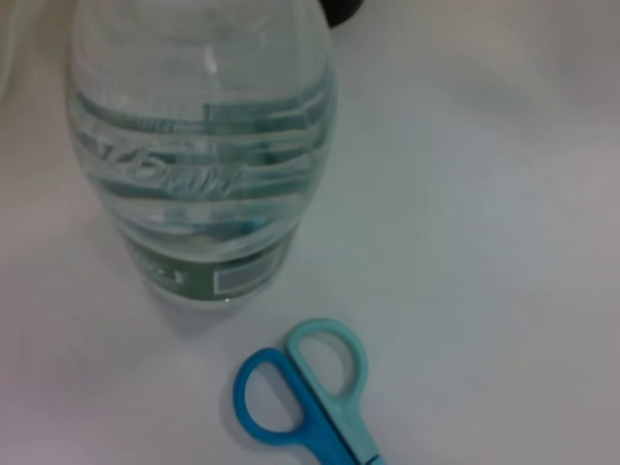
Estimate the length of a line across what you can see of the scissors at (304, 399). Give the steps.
Real size ≈ 4.8 cm
Endpoints: (236, 412), (363, 389)
Size in the image = √((363 - 236)² + (412 - 389)²) = 129 px
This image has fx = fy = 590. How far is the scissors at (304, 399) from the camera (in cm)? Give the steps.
Depth = focal length × real size / size in the image = 590 × 4.8 / 129 = 22.0 cm
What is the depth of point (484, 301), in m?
0.24
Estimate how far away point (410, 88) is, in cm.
26.9
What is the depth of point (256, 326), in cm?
22.7
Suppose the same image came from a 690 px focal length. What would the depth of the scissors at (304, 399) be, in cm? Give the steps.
Depth = focal length × real size / size in the image = 690 × 4.8 / 129 = 25.7 cm
